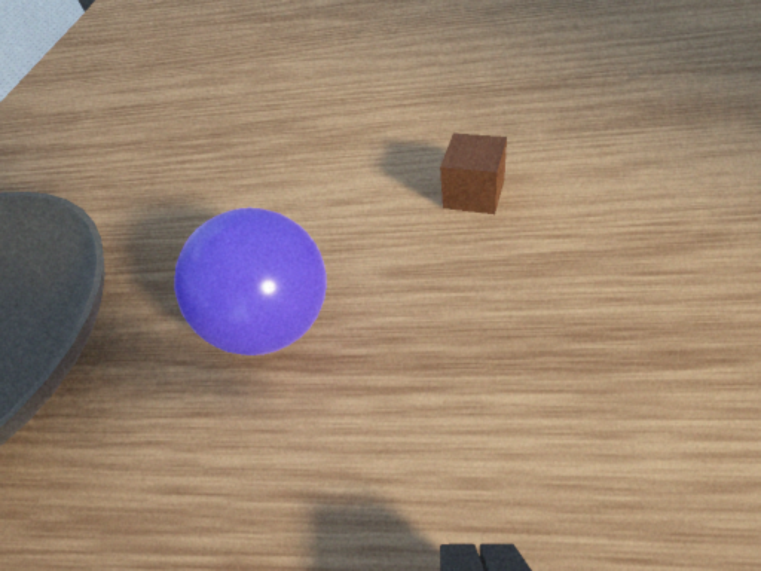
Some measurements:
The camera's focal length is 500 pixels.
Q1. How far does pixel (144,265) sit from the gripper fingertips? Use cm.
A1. ~22.7 cm

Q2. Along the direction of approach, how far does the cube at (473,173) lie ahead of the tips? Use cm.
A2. ~13.9 cm

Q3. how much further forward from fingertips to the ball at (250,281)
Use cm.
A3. ~7.9 cm

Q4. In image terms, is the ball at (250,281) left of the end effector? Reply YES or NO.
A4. YES

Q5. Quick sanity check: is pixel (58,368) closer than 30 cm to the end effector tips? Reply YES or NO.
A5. YES

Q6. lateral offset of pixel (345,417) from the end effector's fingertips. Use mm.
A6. Left by 32 mm

